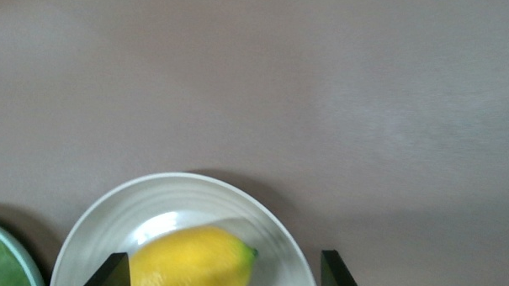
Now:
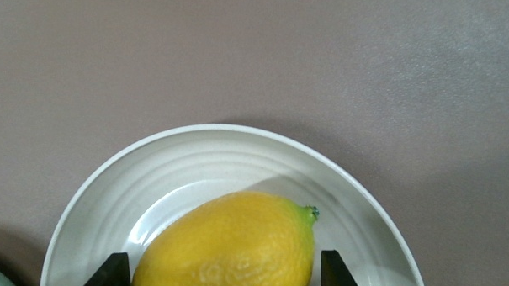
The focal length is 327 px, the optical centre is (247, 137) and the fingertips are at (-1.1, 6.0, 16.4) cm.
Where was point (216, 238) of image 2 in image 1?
[183, 258]
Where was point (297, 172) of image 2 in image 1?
[254, 218]
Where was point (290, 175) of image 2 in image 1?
[249, 219]
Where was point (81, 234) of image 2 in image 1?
[90, 232]
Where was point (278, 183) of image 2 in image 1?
[240, 223]
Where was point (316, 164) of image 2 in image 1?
[265, 216]
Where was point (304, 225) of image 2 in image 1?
[245, 260]
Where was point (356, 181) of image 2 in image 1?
[290, 235]
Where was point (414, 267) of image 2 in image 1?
out of view
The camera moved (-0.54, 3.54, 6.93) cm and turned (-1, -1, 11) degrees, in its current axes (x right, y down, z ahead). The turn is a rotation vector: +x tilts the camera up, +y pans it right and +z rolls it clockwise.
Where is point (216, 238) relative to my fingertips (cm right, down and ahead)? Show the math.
Match in image 1: (183, 258)
Lens distortion: small
With the camera's turn undone = (183, 258) rotated by (1, 1, -11) degrees = (213, 261)
Shift in y = 261 - 238 = 23 px
Pixels from centre = 261 - 137 = 124 px
Depth = (focal length · move down - pixels from centre · move ahead) / shift = (327 · 3.54 - 124 · 6.93) / 23 = (1157.58 - 859.32) / 23 = 298.26 / 23 = 13.0 cm
Right of the camera = (x - centre x) · depth / focal length = (216 - 247) · 13.0 / 327 = -1.2 cm
Down from the camera = (y - centre y) · depth / focal length = (238 - 137) · 13.0 / 327 = 4.0 cm
From the fingertips = (right, down, depth) - fingertips = (-1.2, 4.0, 13.0) - (-1.1, 6.0, 16.4) = (-0.1, -2.0, -3.4) cm
Between the fingers? no
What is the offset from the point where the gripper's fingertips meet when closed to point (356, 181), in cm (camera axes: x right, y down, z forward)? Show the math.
Match in image 1: (290, 235)
Lens distortion: small
With the camera's turn undone = (290, 235) rotated by (1, 1, -11) degrees = (313, 219)
Shift in x = 313 - 356 = -43 px
Pixels from centre = 313 - 247 = 66 px
Depth = (focal length · move right - pixels from centre · move ahead) / shift = (327 · (-0.54) - 66 · 6.93) / (-43) = (-176.58 - 457.38) / (-43) = -633.96 / (-43) = 14.7 cm
Right of the camera = (x - centre x) · depth / focal length = (356 - 247) · 14.7 / 327 = 4.9 cm
Down from the camera = (y - centre y) · depth / focal length = (181 - 137) · 14.7 / 327 = 2.0 cm
From the fingertips = (right, down, depth) - fingertips = (4.9, 2.0, 14.7) - (-1.1, 6.0, 16.4) = (6.0, -4.0, -1.7) cm
Between the fingers? no
